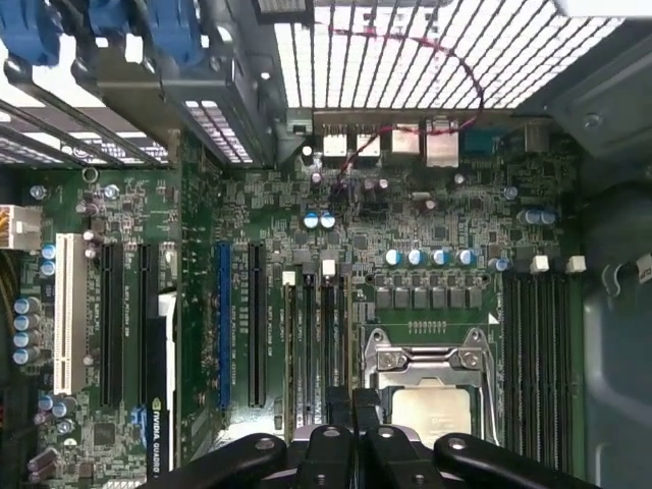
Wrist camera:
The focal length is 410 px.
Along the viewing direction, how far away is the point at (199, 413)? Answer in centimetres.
17.8
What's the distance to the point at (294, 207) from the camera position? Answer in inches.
9.1
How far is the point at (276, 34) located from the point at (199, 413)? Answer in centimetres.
15.5
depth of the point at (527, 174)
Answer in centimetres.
23.4
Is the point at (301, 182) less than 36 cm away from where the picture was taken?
Yes
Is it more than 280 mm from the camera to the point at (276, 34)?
No
